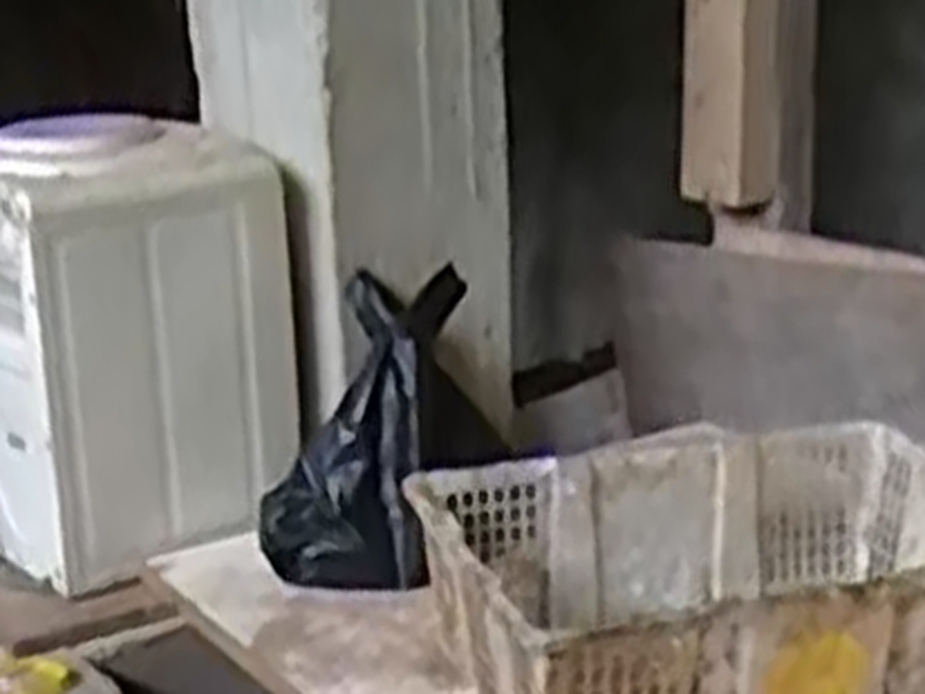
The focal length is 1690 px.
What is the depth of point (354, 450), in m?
1.626
